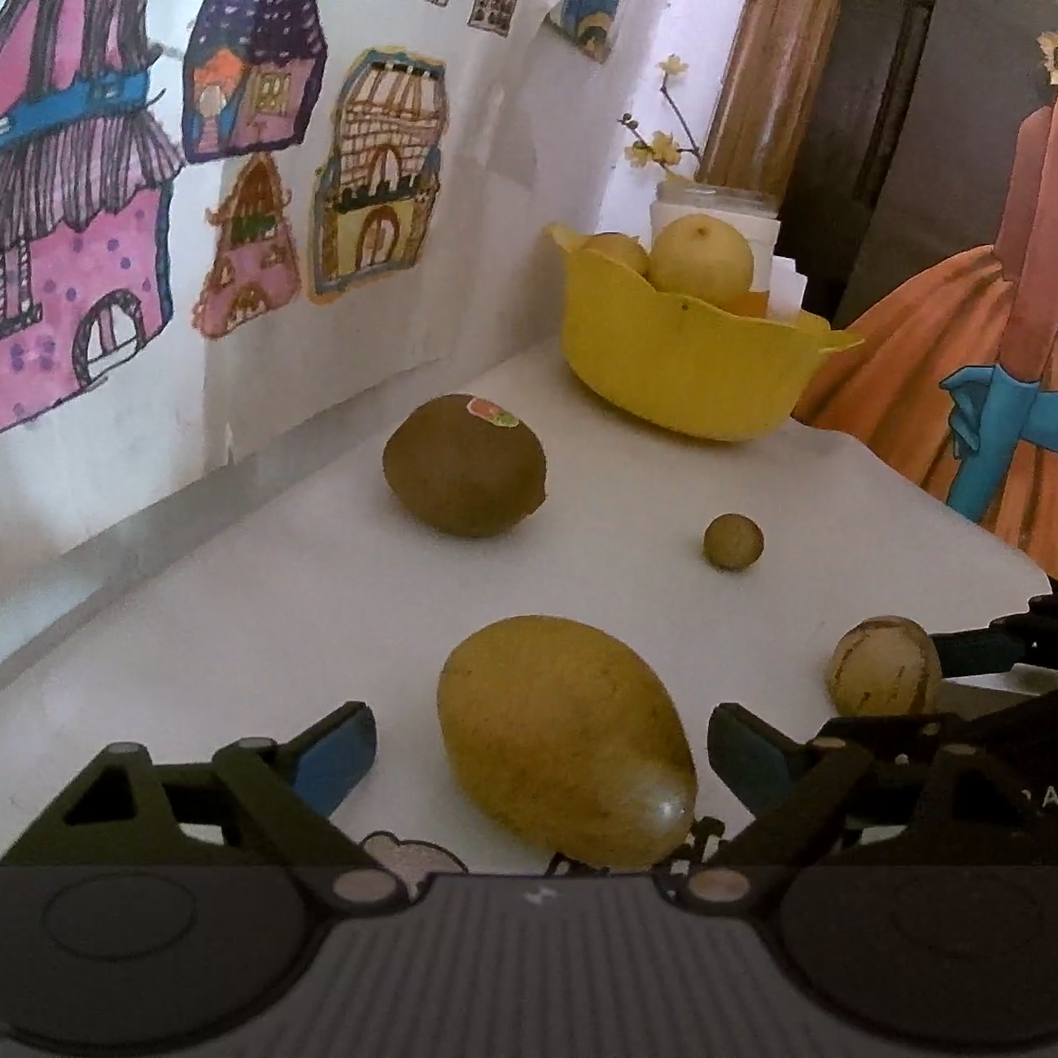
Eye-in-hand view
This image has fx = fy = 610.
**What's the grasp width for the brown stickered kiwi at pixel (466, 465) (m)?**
0.061

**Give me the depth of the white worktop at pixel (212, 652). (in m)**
0.166

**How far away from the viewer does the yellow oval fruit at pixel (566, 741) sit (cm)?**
12.4

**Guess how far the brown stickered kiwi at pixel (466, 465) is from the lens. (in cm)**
22.2

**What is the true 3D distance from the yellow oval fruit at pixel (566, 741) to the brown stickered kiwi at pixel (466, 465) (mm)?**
127

